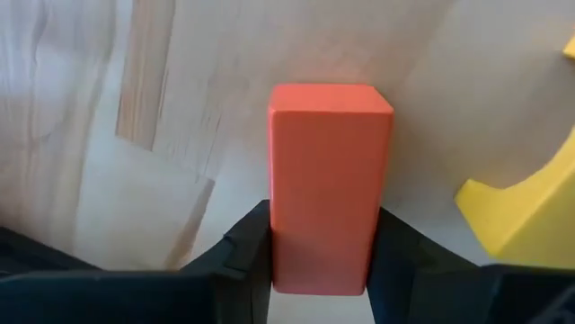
Question: If an object sitting exactly at the photo's centre swapped places with the yellow block near x=519, y=216, which way would that object move, left or right?
A) right
B) left
Answer: A

Question: If a tool sweeps the yellow block near x=519, y=216 leftward in the camera image, does the yellow block near x=519, y=216 get closer to the red bar block near x=330, y=118?
A) yes
B) no
Answer: A

Question: In image coordinates where y increases downward, which object has the bigger y value: the yellow block near x=519, y=216 or the red bar block near x=330, y=118?
A) the yellow block
B) the red bar block
Answer: A

